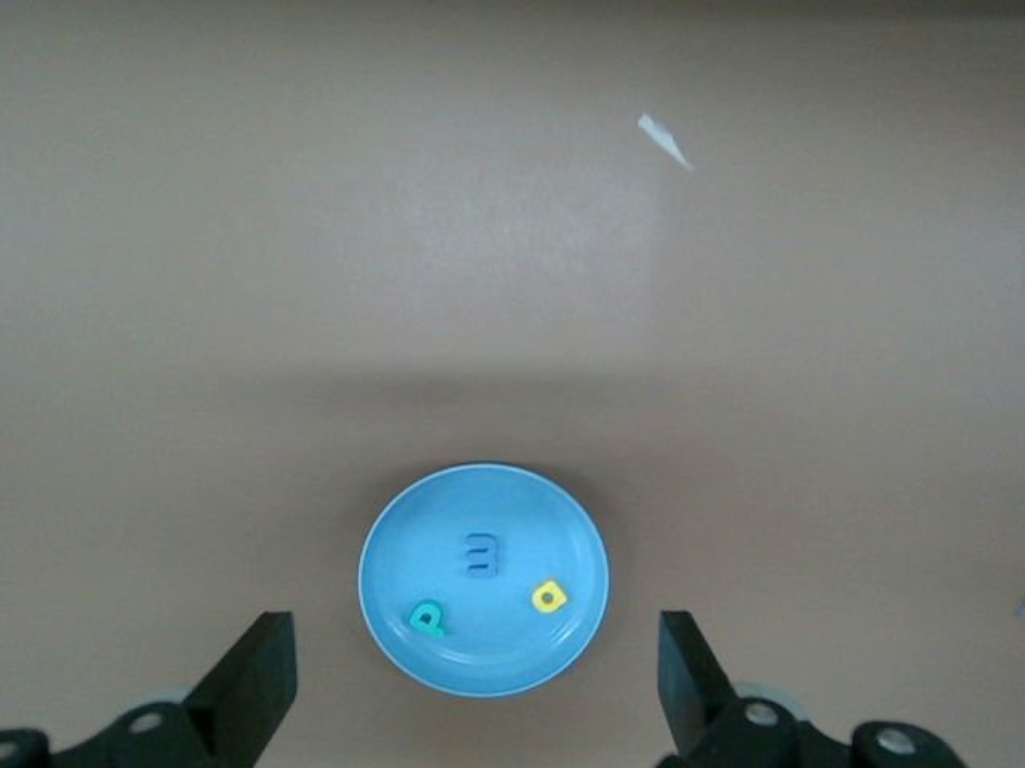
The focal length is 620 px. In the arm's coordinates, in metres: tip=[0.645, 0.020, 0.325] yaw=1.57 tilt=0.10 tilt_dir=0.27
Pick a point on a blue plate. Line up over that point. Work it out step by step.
Blue plate: pixel (482, 564)
Spot straight below the gripper: (492, 393)
Gap right in the picture ≈ -0.013 m
Gap up in the picture ≈ -0.140 m
Picture right, in the arm's axes = (cos(yaw), sin(yaw)) = (cos(1.57), sin(1.57)) = (0.001, 1.000)
Picture up, in the arm's axes = (-sin(yaw), cos(yaw)) = (-1.000, 0.001)
Move = gap right × picture right + gap up × picture up = -0.013 × (0.001, 1.000) + (-0.140) × (-1.000, 0.001) = (0.140, -0.013) m
Goal = tip + move = (0.645, 0.020) + (0.140, -0.013) = (0.785, 0.007) m
Length of the move = √(0.140² + (-0.013)²) = 0.141 m
Lined up to begin with (within 0.02 m)? 0.141 ≥ 0.02, so no
